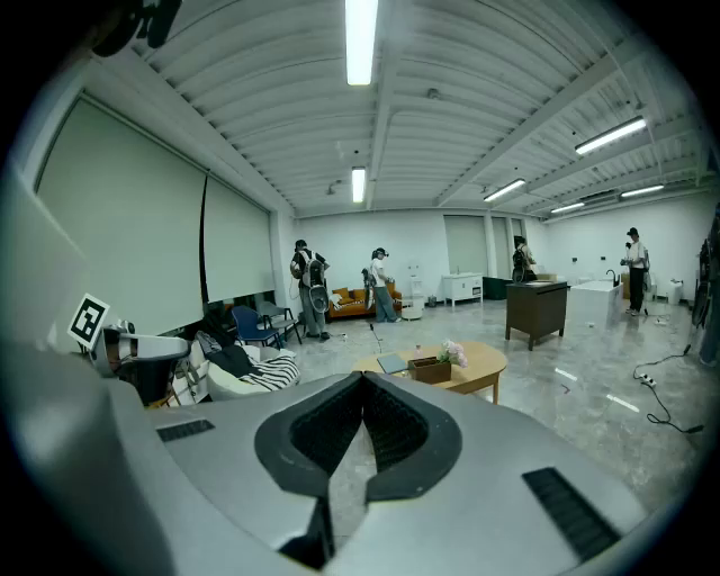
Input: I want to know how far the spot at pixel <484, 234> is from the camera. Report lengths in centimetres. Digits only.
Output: 459
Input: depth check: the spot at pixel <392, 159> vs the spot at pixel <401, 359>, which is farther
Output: spot at pixel <392, 159>
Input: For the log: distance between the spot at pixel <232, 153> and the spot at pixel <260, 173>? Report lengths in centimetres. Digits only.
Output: 77
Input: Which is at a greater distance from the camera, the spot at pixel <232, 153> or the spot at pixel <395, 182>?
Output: spot at pixel <395, 182>
